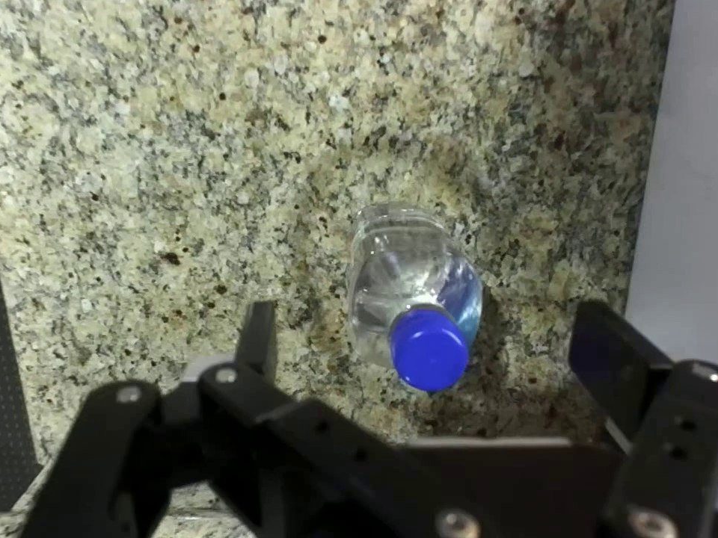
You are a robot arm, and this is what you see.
[request] how much farther is point x=45, y=395 compared to point x=534, y=484
Roughly is fine. Spell it out.
[reply] Thirty-three centimetres.
[request] What's the depth of point x=228, y=75 in this frame? Roughly is fine. Spell it out.
[reply] Thirty-five centimetres.
[request] What's the distance between point x=45, y=395 and point x=173, y=36? Roughly is fine. Spell it out.
[reply] Twenty-nine centimetres.
[request] what is distance of point x=586, y=93 to the camera
Roughly is fine. Spell it out.
[reply] Thirty-seven centimetres.
[request] Need the farther of point x=591, y=335 and point x=173, y=36 from the camera.
[reply] Point x=173, y=36.
[request] Checking: how far is point x=228, y=276 from my camera right now? Roughly is fine. Spell it out.
[reply] Thirty-nine centimetres.
[request] What is the direct line distance between point x=591, y=335 and point x=228, y=75? Roughly is fine. Spell it out.
[reply] Twenty-nine centimetres.
